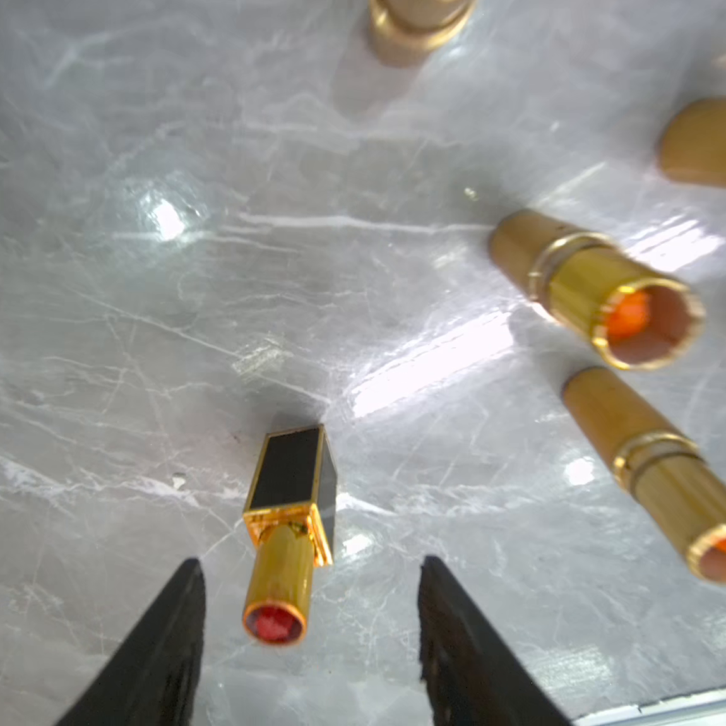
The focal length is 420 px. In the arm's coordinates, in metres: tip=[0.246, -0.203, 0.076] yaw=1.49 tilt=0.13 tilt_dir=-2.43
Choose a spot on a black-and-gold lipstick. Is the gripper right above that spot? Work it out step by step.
Black-and-gold lipstick: at (290, 533)
Where the gripper would land: (327, 452)
Offset right in the picture: about -0.008 m
Offset up in the picture: about -0.010 m
Picture right, in the arm's axes = (cos(yaw), sin(yaw)) = (cos(1.49), sin(1.49)) = (0.081, 0.997)
Picture up, in the arm's axes = (-sin(yaw), cos(yaw)) = (-0.997, 0.081)
Move = offset right * picture right + offset up * picture up = -0.008 * (0.081, 0.997) + (-0.010) * (-0.997, 0.081) = (0.009, -0.009) m
Target = tip + move = (0.246, -0.203) + (0.009, -0.009) = (0.255, -0.212) m
Distance to move = sqrt(0.009^2 + (-0.009)^2) = 0.013 m
Lined up (within 0.02 m)? 0.013 < 0.02, so yes
